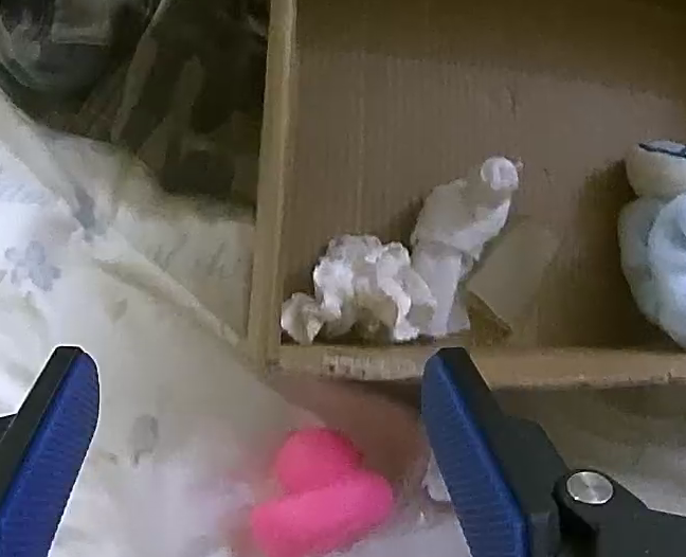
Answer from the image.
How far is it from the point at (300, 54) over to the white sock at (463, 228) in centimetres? ~10.2 cm
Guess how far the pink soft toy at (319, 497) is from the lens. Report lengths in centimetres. ~19.9 cm
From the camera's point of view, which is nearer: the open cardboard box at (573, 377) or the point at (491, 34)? The open cardboard box at (573, 377)
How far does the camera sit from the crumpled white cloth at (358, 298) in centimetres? ~22.5 cm
